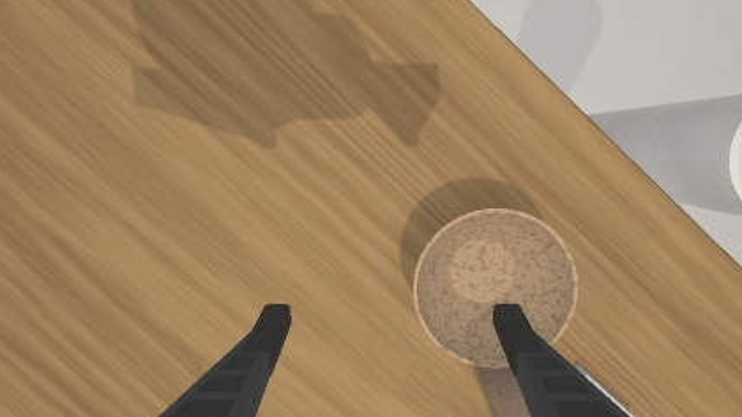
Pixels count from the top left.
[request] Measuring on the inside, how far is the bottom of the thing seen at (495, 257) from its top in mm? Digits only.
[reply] 42
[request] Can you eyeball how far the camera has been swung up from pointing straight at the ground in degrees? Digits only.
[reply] 8
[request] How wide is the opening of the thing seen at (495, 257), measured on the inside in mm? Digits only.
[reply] 95
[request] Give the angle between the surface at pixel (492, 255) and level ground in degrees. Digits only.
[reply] 0
